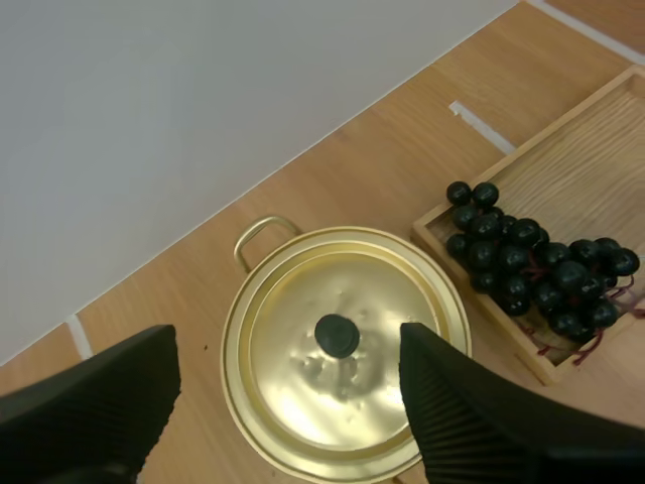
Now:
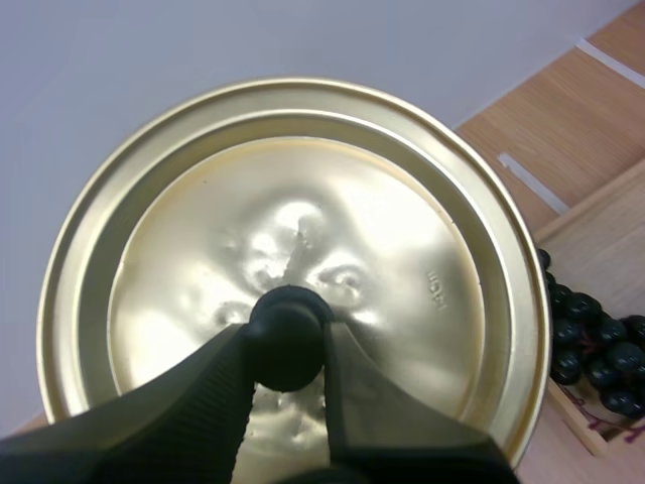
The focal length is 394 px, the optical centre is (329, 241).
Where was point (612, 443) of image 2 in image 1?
[560, 367]
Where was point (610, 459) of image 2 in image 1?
[559, 384]
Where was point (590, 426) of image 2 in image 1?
[539, 352]
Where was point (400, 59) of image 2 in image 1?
out of view
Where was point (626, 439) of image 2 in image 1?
[574, 362]
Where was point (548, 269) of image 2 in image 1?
[496, 204]
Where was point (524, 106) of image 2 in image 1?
[474, 57]
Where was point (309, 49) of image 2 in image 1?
out of view
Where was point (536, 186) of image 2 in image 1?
[486, 131]
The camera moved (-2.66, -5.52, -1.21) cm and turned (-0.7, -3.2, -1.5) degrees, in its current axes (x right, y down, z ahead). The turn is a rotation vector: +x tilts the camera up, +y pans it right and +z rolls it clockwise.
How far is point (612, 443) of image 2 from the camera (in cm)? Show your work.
Match in image 1: (560, 367)
Lens distortion: small
With the camera's turn undone = (560, 367) rotated by (0.7, 3.2, 1.5) degrees = (586, 373)
Disparity in y = 373 - 443 = -70 px
Pixels from centre = 373 - 241 = 132 px
Depth = (focal length * move down - pixels from centre * move ahead) / disparity = (394 * (-5.52) - 132 * (-1.21)) / (-70) = (-2174.88 - (-159.72)) / (-70) = -2015.16 / (-70) = 28.8 cm
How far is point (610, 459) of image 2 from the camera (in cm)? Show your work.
Match in image 1: (559, 384)
Lens distortion: small
With the camera's turn undone = (559, 384) rotated by (0.7, 3.2, 1.5) degrees = (584, 390)
Disparity in y = 390 - 459 = -69 px
Pixels from centre = 390 - 241 = 149 px
Depth = (focal length * move down - pixels from centre * move ahead) / disparity = (394 * (-5.52) - 149 * (-1.21)) / (-69) = (-2174.88 - (-180.29)) / (-69) = -1994.59 / (-69) = 28.9 cm
